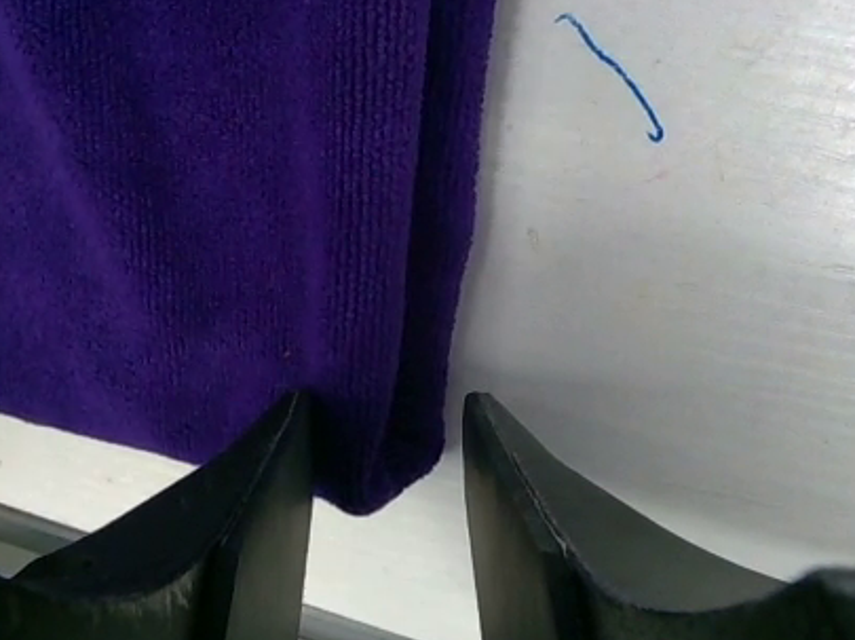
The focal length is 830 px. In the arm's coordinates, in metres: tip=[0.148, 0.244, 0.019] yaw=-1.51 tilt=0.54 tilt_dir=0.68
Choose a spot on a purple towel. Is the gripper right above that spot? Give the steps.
Purple towel: at (104, 79)
Going straight down, the gripper lands at: (387, 413)
Error right in the image ≈ -0.045 m
Error up in the image ≈ 0.057 m
Image right, in the arm's axes = (cos(yaw), sin(yaw)) = (cos(-1.51), sin(-1.51)) = (0.061, -0.998)
Image up, in the arm's axes = (-sin(yaw), cos(yaw)) = (0.998, 0.061)
Move = error right × image right + error up × image up = -0.045 × (0.061, -0.998) + 0.057 × (0.998, 0.061) = (0.054, 0.048) m
New position = tip + move = (0.148, 0.244) + (0.054, 0.048) = (0.202, 0.292) m
Distance to move = √(0.054² + 0.048²) = 0.072 m
Lined up (within 0.02 m)? 0.072 ≥ 0.02, so no
